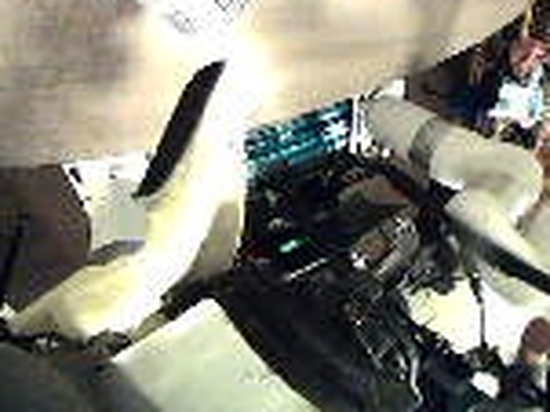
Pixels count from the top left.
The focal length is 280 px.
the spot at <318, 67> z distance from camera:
11.0 inches
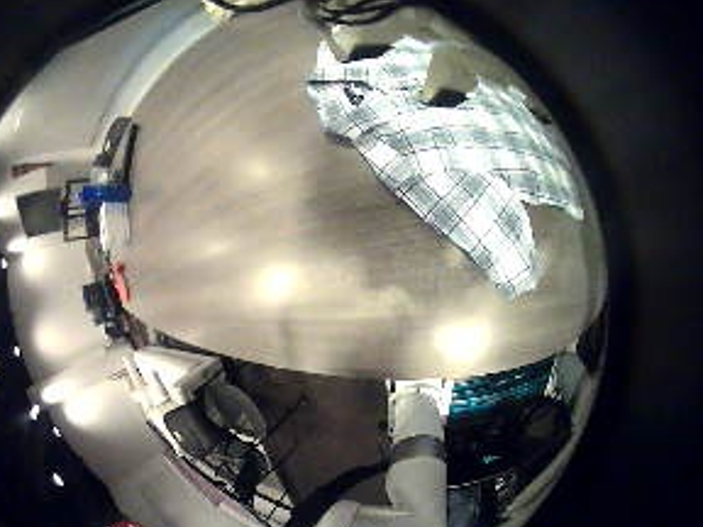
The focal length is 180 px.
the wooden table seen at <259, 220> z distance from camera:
10.6 inches
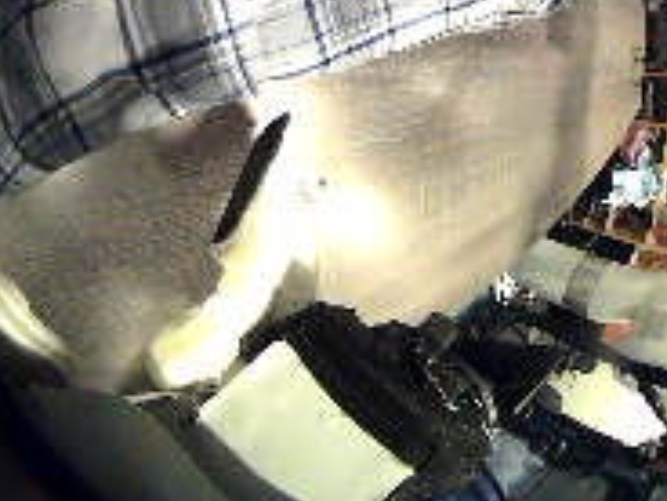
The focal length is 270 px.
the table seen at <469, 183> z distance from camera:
7.6 inches
